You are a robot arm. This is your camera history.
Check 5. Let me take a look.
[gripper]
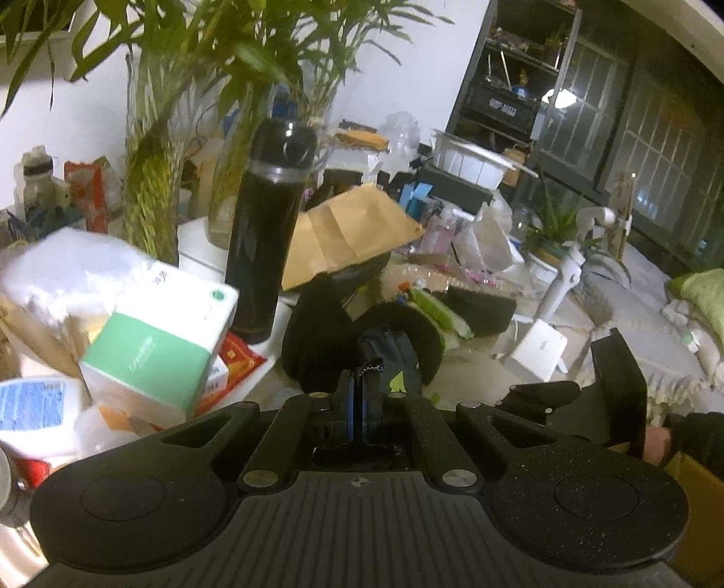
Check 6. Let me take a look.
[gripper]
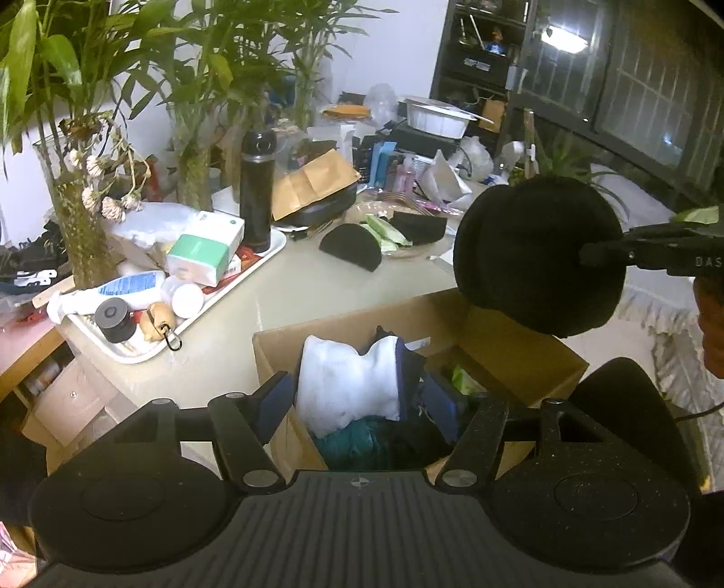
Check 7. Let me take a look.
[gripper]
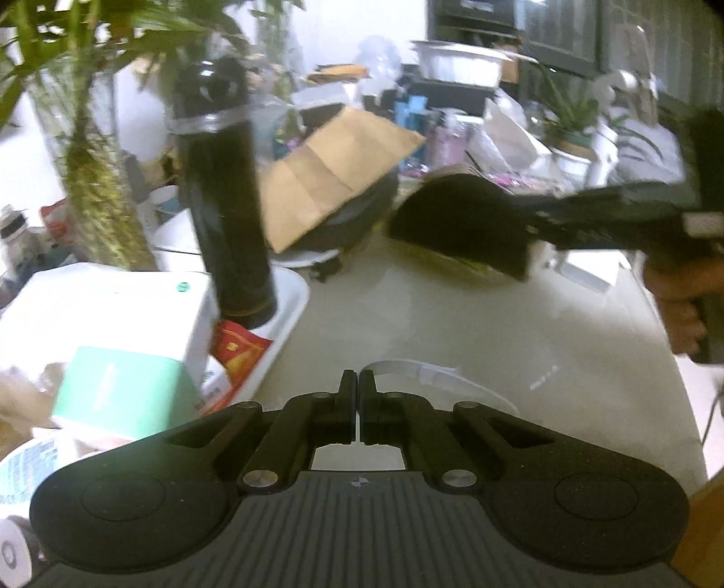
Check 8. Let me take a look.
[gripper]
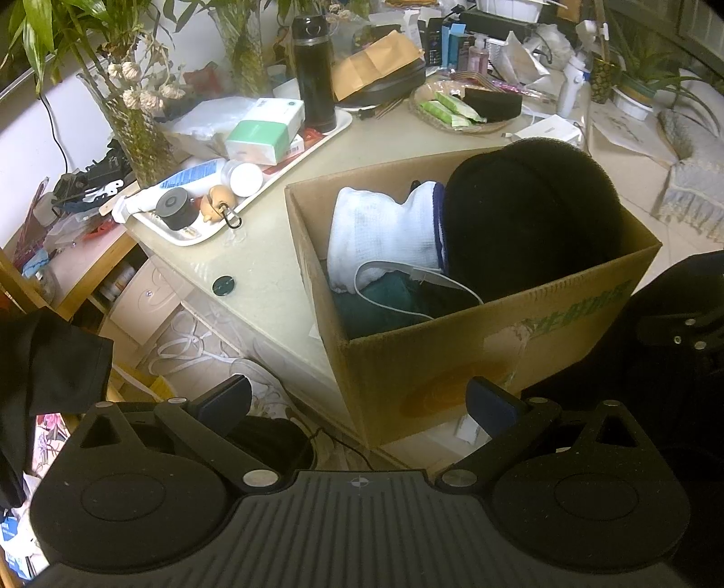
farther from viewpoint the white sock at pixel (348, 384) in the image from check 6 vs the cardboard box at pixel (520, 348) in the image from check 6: the cardboard box
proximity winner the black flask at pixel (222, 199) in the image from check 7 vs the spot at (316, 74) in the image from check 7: the black flask at pixel (222, 199) in the image from check 7
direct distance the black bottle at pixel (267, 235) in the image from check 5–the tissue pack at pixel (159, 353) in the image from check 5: 6.2 inches
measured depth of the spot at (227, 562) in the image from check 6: 1.4 inches
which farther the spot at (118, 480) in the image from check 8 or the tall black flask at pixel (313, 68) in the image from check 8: the tall black flask at pixel (313, 68) in the image from check 8
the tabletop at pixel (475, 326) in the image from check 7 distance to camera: 12.9 inches
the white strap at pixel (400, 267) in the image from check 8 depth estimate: 8.9 inches
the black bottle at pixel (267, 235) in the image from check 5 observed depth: 12.4 inches
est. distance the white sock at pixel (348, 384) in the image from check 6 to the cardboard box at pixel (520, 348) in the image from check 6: 8.1 inches
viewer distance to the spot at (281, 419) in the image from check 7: 3.4 inches
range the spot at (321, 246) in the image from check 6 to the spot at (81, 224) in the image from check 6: 18.7 inches
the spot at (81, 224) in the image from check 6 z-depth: 15.2 inches
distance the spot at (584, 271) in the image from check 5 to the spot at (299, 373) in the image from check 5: 75.8 inches
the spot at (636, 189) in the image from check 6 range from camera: 56.8 inches
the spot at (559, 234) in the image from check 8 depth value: 7.9 inches
